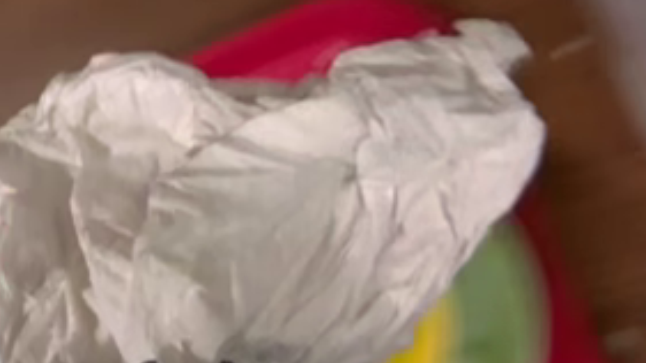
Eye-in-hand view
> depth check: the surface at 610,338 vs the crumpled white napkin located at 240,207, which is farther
the surface at 610,338
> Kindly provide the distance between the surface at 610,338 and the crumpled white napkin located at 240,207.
21.7 cm
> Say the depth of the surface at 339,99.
11.8 cm
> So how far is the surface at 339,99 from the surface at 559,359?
20.9 cm
